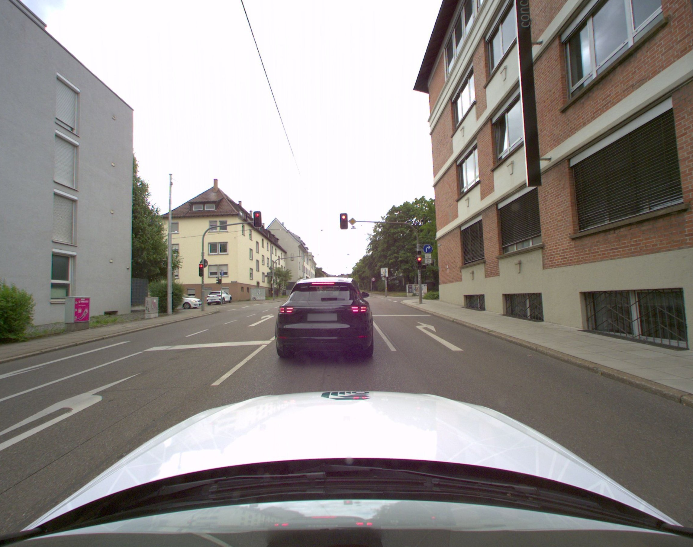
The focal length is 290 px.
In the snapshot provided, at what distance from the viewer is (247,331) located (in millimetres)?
9545

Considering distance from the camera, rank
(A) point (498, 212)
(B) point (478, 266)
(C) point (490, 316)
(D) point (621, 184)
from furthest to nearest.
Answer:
1. (B) point (478, 266)
2. (A) point (498, 212)
3. (C) point (490, 316)
4. (D) point (621, 184)

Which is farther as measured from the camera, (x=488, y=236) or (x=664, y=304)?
(x=488, y=236)

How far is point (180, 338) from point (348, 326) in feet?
20.5

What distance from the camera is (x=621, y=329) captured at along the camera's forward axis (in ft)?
23.2

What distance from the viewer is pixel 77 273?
1408 cm

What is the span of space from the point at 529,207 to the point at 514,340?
218 inches

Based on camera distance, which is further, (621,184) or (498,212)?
(498,212)

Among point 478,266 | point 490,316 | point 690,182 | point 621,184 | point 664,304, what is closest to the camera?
point 690,182

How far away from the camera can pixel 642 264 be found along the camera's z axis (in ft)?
21.1

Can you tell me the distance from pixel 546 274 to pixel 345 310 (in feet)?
24.5

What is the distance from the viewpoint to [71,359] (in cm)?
679

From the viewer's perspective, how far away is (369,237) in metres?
54.9

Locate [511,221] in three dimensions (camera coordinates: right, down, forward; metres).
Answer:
(6.36, -1.97, 11.51)

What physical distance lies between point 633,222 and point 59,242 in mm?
20675

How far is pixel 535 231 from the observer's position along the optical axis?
33.5 ft

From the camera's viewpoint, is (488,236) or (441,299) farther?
(441,299)

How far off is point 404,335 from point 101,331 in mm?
11403

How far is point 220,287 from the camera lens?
3712 centimetres

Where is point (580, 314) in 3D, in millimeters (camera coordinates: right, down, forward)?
(6382, 1121, 8104)

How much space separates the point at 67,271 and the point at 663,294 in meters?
21.4

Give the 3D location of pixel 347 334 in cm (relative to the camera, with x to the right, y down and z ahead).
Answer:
(1, 114, 543)

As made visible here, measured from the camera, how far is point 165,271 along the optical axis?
20.9 m
